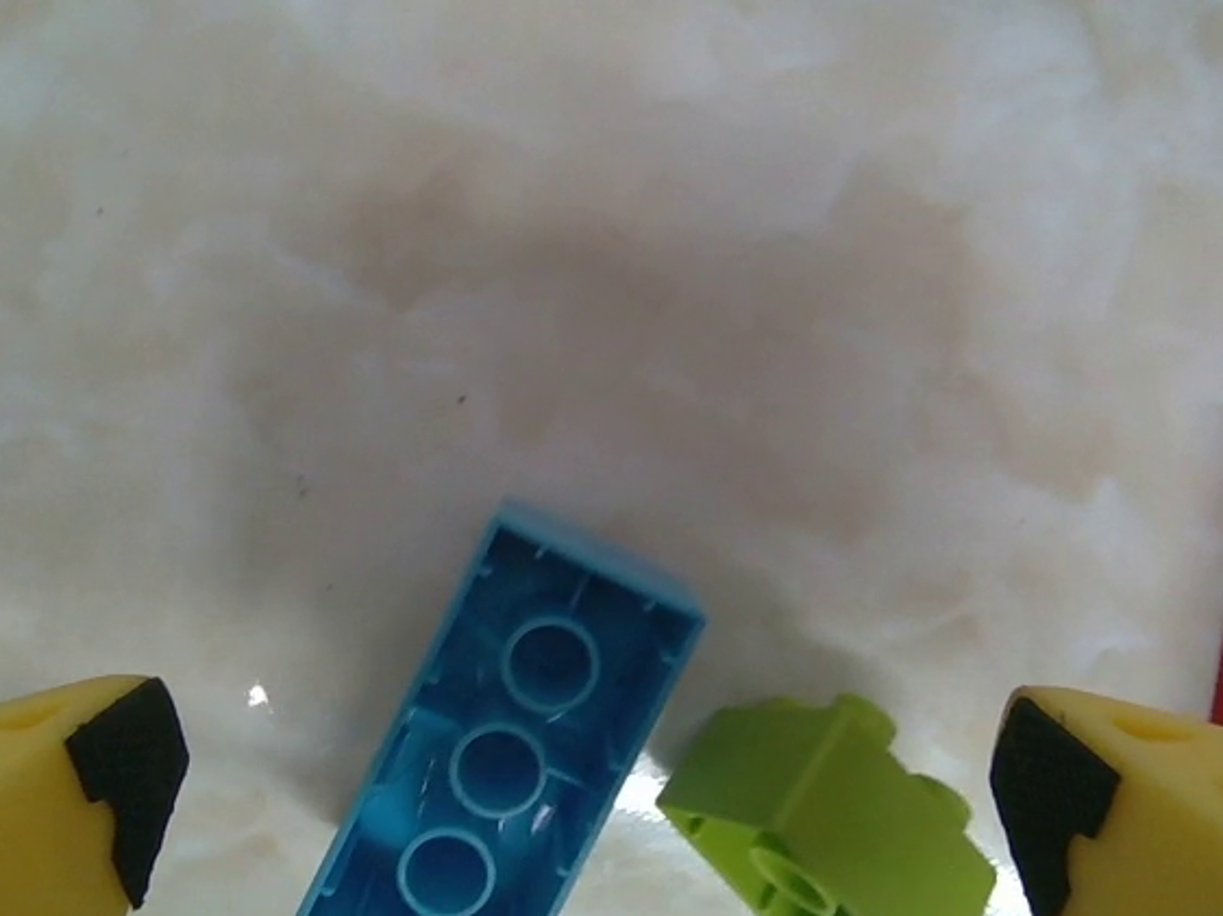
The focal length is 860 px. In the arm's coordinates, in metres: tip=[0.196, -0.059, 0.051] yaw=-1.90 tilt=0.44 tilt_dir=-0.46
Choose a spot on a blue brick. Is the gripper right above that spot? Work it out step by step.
Blue brick: at (497, 762)
Spot straight below the gripper: (573, 655)
Offset right in the image ~ -0.010 m
Offset up in the image ~ -0.016 m
Image right, in the arm's axes = (cos(yaw), sin(yaw)) = (cos(-1.90), sin(-1.90)) = (-0.323, -0.946)
Image up, in the arm's axes = (-sin(yaw), cos(yaw)) = (0.946, -0.323)
Move = offset right * image right + offset up * image up = -0.010 * (-0.323, -0.946) + (-0.016) * (0.946, -0.323) = (-0.012, 0.015) m
Goal = tip + move = (0.196, -0.059) + (-0.012, 0.015) = (0.184, -0.044) m
Length of the move = sqrt((-0.012)**2 + 0.015**2) = 0.019 m
Lined up (within 0.02 m)? 0.019 < 0.02, so yes
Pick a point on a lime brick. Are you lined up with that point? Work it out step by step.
Lime brick: at (832, 823)
Spot straight below the gripper: (573, 655)
Offset right in the image ~ 0.031 m
Offset up in the image ~ -0.017 m
Image right, in the arm's axes = (cos(yaw), sin(yaw)) = (cos(-1.90), sin(-1.90)) = (-0.323, -0.946)
Image up, in the arm's axes = (-sin(yaw), cos(yaw)) = (0.946, -0.323)
Move = offset right * image right + offset up * image up = 0.031 * (-0.323, -0.946) + (-0.017) * (0.946, -0.323) = (-0.026, -0.024) m
Goal = tip + move = (0.196, -0.059) + (-0.026, -0.024) = (0.170, -0.083) m
Length of the move = sqrt((-0.026)**2 + (-0.024)**2) = 0.035 m
Lined up (within 0.02 m)? 0.035 >= 0.02, so no
